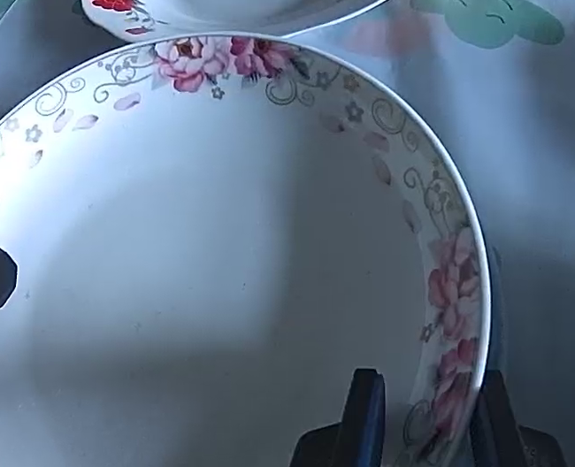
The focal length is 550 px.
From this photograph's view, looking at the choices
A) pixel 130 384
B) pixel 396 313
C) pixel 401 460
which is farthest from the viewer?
pixel 130 384

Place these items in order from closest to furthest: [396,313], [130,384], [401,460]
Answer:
[401,460], [396,313], [130,384]

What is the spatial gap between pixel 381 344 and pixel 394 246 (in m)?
0.026

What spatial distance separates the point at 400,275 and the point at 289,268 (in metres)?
0.036

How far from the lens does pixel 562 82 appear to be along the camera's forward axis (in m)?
0.192

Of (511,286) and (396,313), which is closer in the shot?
(396,313)

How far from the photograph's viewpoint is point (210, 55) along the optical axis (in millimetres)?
170

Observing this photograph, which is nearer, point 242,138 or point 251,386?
point 251,386

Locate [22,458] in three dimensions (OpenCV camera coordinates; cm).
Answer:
(-8.9, 6.9, 14.9)

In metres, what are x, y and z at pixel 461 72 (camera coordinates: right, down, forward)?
(0.066, -0.064, 0.200)

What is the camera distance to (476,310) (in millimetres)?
113

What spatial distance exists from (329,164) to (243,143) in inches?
1.24

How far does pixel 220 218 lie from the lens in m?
0.174

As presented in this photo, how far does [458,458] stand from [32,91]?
0.254 m

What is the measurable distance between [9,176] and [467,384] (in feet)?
0.524

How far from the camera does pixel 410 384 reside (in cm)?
12.5

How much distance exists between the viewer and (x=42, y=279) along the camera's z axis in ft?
0.583

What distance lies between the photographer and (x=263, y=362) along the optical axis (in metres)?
0.153

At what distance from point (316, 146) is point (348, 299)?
0.154 feet

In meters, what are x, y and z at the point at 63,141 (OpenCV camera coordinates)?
(-0.081, -0.032, 0.179)

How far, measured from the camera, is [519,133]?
18.5 cm

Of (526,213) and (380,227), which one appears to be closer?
(380,227)

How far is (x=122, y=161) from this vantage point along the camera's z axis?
0.185m
